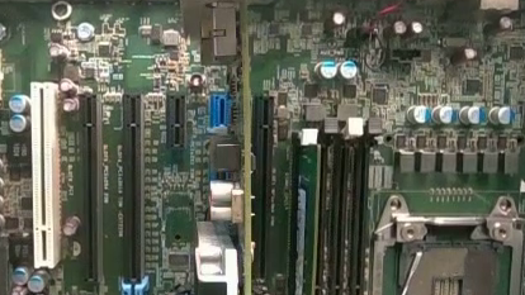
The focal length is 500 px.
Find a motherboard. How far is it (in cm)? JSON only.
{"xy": [133, 86], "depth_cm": 23.9}
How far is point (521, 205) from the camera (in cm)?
24.8
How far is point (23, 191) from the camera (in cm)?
24.1
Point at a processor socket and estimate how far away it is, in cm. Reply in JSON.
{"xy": [443, 288], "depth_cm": 24.9}
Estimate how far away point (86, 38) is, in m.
0.236
